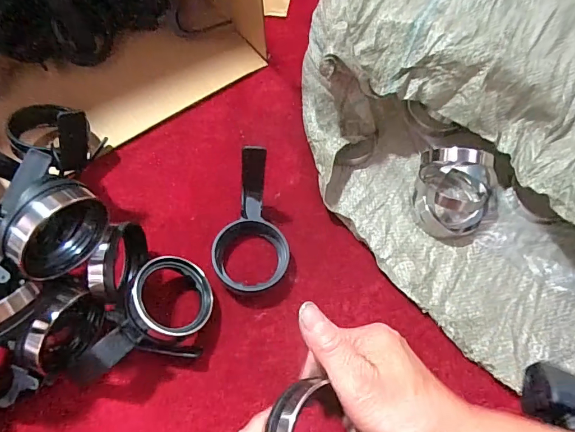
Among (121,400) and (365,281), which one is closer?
(121,400)

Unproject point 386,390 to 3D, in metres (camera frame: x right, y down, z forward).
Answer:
(0.053, 0.094, 0.219)

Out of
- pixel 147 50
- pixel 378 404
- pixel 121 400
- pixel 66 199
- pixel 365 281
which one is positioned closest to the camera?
pixel 378 404

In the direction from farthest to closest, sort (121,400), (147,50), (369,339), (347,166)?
1. (147,50)
2. (347,166)
3. (121,400)
4. (369,339)

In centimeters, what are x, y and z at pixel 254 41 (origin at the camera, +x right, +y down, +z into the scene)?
(-4.1, -21.9, 51.3)

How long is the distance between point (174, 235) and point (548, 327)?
37.5 centimetres

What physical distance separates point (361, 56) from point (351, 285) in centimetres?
22.6

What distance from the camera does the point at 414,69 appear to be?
41.3 cm

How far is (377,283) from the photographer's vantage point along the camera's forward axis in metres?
0.399

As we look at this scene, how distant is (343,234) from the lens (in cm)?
41.9

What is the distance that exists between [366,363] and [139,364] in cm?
21.8

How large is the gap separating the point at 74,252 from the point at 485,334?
14.27 inches

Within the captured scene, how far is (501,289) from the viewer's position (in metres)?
0.400

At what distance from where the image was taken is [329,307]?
1.266 ft

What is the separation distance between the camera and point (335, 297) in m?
0.391

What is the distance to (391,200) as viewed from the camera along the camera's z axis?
437mm

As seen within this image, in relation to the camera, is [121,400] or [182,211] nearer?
[121,400]

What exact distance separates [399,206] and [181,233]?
23.0cm

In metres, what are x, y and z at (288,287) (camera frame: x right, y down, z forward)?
(0.001, 0.069, 0.392)

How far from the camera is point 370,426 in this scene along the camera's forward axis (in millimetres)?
215

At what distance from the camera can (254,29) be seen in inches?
20.02

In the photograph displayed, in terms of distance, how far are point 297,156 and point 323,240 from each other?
0.337 feet

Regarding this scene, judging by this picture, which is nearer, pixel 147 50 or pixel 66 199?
pixel 66 199
